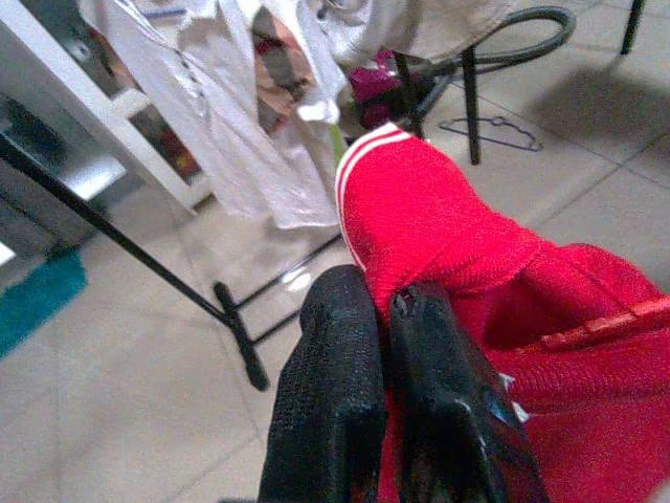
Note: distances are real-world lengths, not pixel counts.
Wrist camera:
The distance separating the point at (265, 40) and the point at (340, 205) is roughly fifty-four centimetres.
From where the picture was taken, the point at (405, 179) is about ten centimetres away.
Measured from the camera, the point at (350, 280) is eight centimetres away.
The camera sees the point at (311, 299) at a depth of eight centimetres.
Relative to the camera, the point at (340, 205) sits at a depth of twelve centimetres.
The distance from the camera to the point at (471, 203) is nine centimetres.
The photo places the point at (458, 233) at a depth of eight centimetres.
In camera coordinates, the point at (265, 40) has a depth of fifty-seven centimetres.
